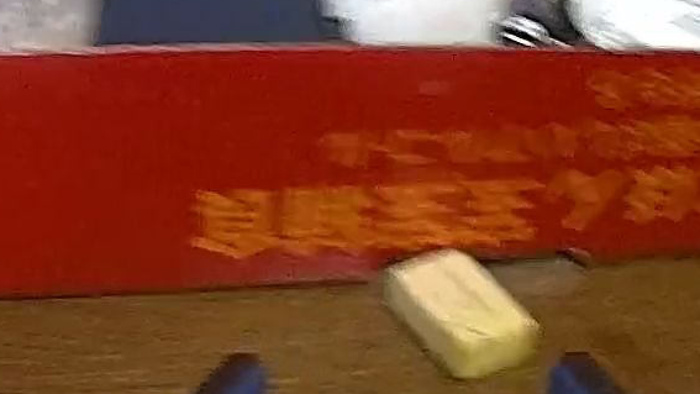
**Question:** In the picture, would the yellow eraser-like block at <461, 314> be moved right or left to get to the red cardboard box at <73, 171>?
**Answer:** left

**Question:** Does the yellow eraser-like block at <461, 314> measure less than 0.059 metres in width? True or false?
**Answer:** true

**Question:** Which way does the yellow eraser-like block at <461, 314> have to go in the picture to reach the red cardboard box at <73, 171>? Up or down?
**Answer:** up

